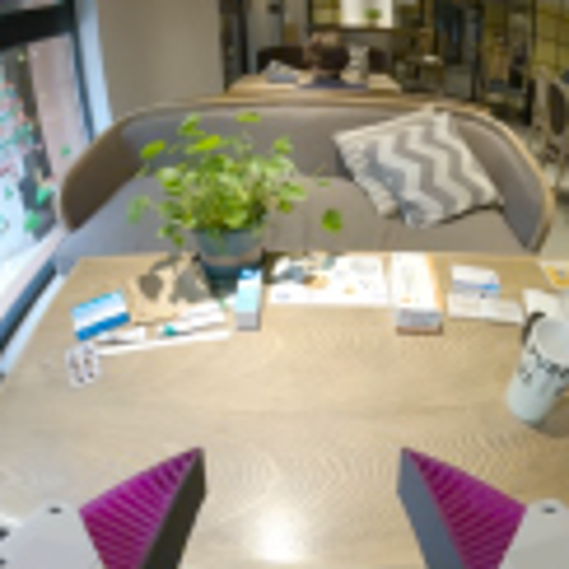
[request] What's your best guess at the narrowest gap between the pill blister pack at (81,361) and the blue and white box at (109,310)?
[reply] 0.9 cm
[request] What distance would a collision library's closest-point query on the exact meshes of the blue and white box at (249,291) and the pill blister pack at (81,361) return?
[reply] 23.6 cm
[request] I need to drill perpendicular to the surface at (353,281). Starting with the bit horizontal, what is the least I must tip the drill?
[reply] 89°
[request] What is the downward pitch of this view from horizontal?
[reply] 38°
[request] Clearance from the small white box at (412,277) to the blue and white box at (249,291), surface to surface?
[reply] 22.0 cm
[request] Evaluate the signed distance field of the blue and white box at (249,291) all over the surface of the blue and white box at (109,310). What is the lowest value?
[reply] 19.3 cm
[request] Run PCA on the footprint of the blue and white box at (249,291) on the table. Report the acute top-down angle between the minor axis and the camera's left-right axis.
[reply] 2°
